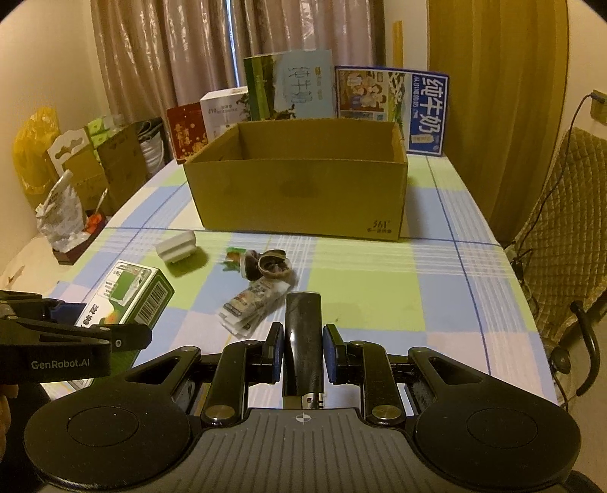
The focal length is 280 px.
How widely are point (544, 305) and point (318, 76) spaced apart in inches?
35.89

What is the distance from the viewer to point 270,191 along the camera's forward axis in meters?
0.406

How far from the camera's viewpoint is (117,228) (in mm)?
532

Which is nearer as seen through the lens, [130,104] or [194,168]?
[194,168]

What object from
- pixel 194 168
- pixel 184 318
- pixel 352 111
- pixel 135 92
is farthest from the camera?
pixel 135 92

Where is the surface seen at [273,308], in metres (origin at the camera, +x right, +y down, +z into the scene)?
(-0.039, 0.058, 0.350)

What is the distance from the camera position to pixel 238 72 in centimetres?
131.3

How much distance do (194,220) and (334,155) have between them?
0.314m

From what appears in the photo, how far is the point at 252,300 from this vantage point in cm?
33.0

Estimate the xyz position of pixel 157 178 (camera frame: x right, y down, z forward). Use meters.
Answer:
(-0.412, -0.234, 0.696)

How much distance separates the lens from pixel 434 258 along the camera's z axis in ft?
1.287

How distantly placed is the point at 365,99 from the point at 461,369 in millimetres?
699

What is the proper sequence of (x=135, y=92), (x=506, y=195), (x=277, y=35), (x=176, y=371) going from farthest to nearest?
(x=135, y=92) > (x=277, y=35) > (x=506, y=195) > (x=176, y=371)

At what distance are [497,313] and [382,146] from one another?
1.252 feet

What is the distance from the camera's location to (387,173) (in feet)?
1.146

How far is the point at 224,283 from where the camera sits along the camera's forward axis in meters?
0.388

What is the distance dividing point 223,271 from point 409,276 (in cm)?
26.6

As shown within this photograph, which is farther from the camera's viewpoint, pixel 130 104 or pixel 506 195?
pixel 130 104

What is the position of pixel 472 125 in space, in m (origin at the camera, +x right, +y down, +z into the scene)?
(0.497, -0.405, 0.664)

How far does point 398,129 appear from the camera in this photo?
451 mm

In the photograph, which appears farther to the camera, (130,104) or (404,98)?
(130,104)

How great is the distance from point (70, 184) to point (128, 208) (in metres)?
0.746

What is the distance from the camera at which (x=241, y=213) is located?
17.66 inches
